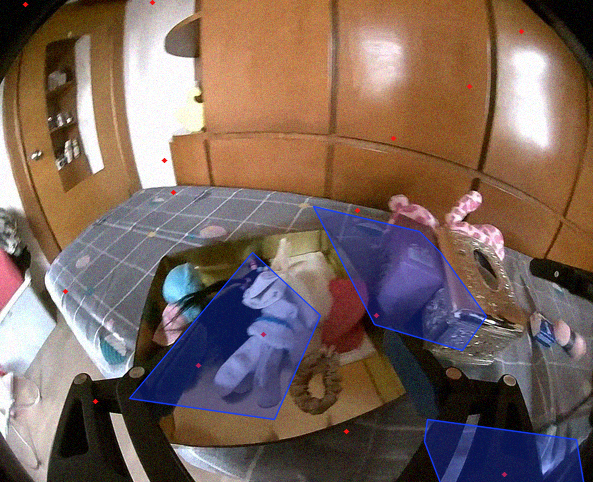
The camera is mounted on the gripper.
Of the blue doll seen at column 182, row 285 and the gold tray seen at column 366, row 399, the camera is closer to the gold tray.
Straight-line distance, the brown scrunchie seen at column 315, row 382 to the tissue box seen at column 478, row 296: 196 millimetres.
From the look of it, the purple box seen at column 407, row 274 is 225 millimetres from the camera.
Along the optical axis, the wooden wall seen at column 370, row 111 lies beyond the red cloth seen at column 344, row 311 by 173 millimetres.
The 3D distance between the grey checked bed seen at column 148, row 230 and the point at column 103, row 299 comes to 229 millimetres.
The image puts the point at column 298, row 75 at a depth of 411 millimetres.
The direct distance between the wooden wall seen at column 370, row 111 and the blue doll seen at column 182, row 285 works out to 507 millimetres.
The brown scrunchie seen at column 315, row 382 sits 218 millimetres from the camera.
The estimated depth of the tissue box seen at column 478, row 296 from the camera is 175 millimetres.
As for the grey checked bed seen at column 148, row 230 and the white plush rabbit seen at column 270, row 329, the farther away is the grey checked bed.
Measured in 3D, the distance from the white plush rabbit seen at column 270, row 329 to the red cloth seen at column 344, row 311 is 84 millimetres.
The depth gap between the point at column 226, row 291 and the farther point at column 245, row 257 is 101 millimetres.
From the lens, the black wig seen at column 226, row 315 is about 242 millimetres away.
